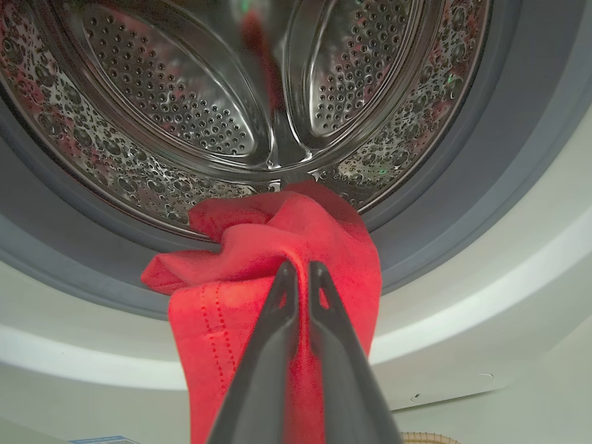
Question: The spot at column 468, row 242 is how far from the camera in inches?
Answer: About 7.4 inches.

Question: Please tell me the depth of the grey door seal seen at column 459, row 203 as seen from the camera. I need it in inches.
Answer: That's 6.6 inches.

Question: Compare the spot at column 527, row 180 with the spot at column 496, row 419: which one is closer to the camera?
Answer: That would be the spot at column 527, row 180.

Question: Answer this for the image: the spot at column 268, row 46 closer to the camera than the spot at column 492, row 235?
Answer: no

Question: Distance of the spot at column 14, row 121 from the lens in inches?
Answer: Roughly 6.8 inches.

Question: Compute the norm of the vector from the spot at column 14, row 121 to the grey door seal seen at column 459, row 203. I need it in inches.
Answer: approx 10.3 inches

